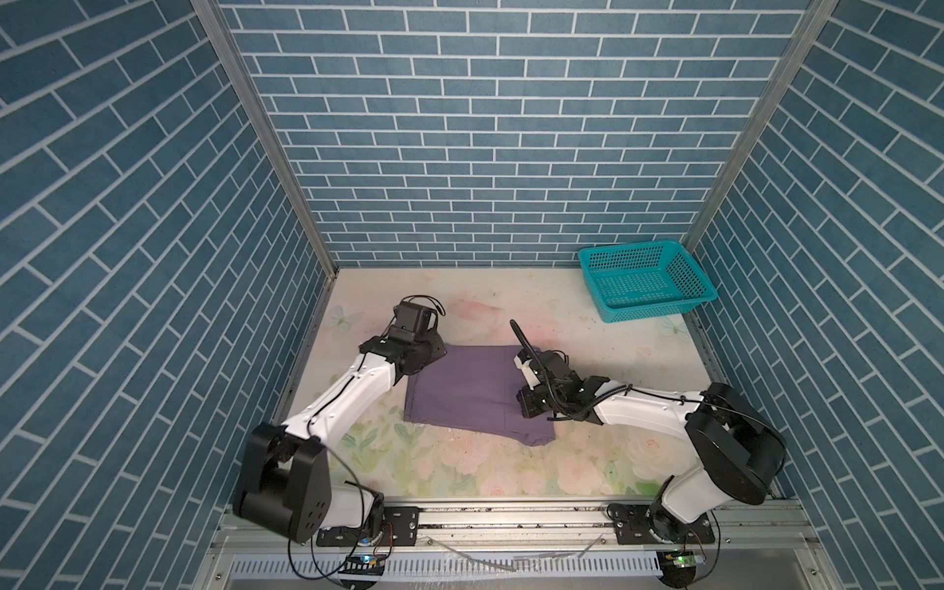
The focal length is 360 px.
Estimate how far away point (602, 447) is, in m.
0.864
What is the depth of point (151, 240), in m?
0.598
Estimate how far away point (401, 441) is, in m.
0.869
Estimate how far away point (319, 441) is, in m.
0.432
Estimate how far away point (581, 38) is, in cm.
75.4
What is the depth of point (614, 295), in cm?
116.5
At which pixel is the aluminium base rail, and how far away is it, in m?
(573, 529), 0.765 m
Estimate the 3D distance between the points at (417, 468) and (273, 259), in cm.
64.5
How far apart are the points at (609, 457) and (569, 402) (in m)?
0.287
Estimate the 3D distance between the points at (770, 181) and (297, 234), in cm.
125.9
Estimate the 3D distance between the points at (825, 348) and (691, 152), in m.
0.558
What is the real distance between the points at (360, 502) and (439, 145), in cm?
81.8
